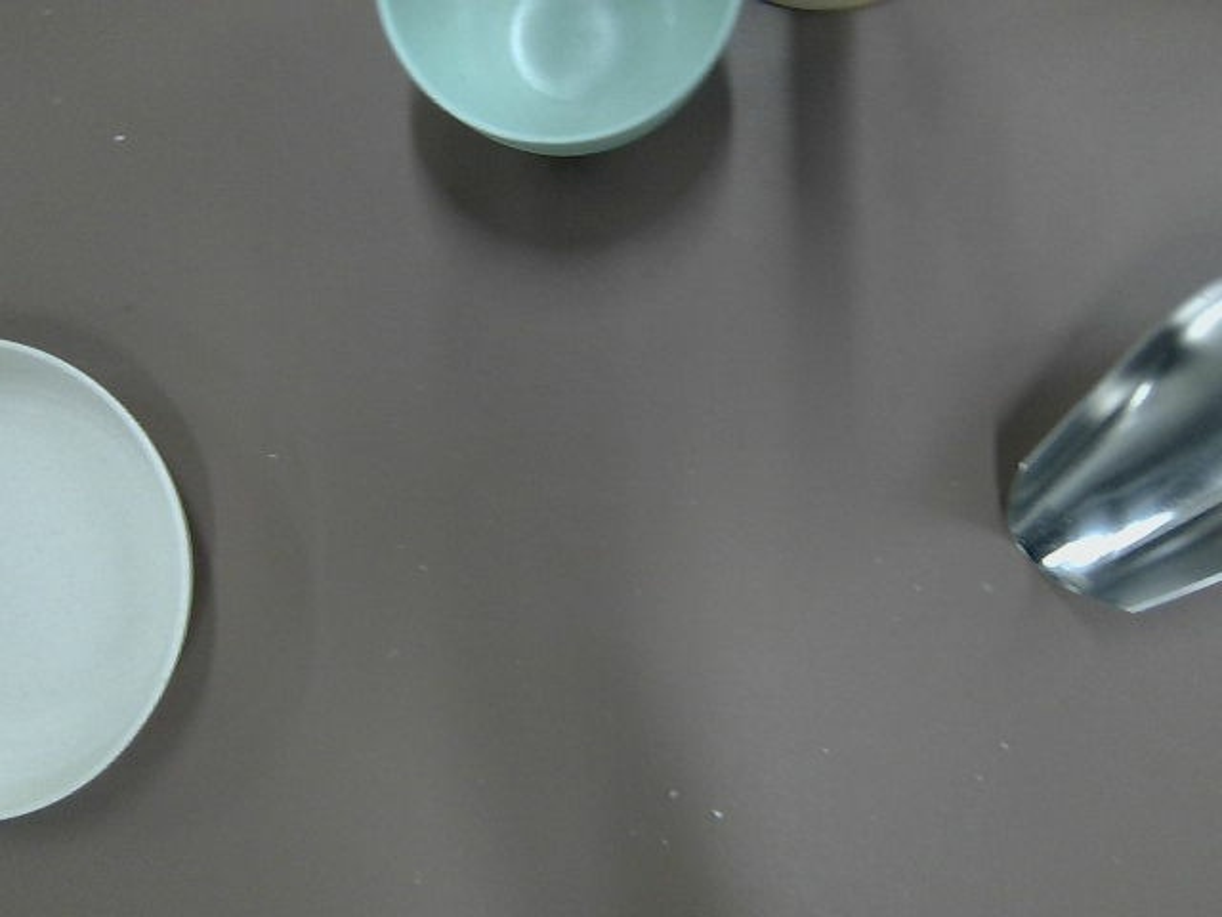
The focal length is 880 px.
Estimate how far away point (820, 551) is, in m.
0.360
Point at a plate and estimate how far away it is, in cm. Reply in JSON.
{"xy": [77, 574], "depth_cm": 38.5}
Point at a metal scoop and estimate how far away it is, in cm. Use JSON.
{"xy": [1129, 486], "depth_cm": 33.2}
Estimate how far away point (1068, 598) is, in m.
0.352
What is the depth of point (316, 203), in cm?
38.1
